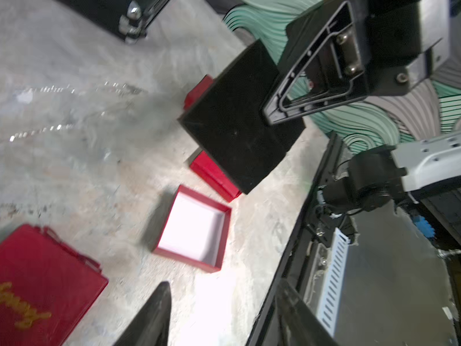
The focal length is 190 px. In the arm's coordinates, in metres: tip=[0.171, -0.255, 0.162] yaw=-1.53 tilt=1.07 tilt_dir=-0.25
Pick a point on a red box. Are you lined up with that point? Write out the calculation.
Red box: at (195, 232)
Where the gripper would land if lowered vertically: (157, 293)
Offset right in the picture ~ 0.040 m
Offset up in the picture ~ 0.068 m
Picture right, in the arm's axes = (cos(yaw), sin(yaw)) = (cos(-1.53), sin(-1.53)) = (0.041, -0.999)
Picture up, in the arm's axes = (-sin(yaw), cos(yaw)) = (0.999, 0.041)
Move = offset right * picture right + offset up * picture up = 0.040 * (0.041, -0.999) + 0.068 * (0.999, 0.041) = (0.070, -0.037) m
Goal = tip + move = (0.171, -0.255) + (0.070, -0.037) = (0.241, -0.292) m
Length of the move = sqrt(0.070**2 + (-0.037)**2) = 0.079 m
Lined up (within 0.02 m)? 0.079 >= 0.02, so no
